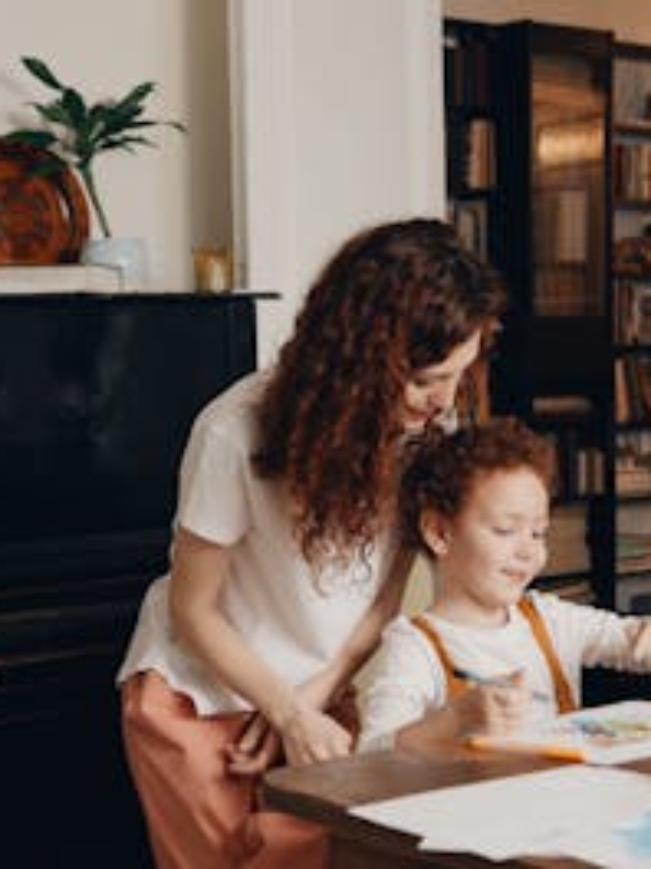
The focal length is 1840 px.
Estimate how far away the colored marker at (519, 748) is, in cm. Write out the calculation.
Edge pixels: (467, 742), (585, 757)
True size parallel to the image plane ≈ 12.3 cm
Apparent size = √((585 − 467)² + (757 − 742)²) = 119 px
Depth = focal length × true size / apparent size = 1840 × 12.3 / 119 = 190.2 cm
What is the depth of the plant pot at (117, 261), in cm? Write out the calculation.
Edge pixels: (80, 261), (148, 261)
True size parallel to the image plane ≈ 14.4 cm
Apparent size = 148 − 80 = 68 px
Depth = focal length × true size / apparent size = 1840 × 14.4 / 68 = 389.6 cm
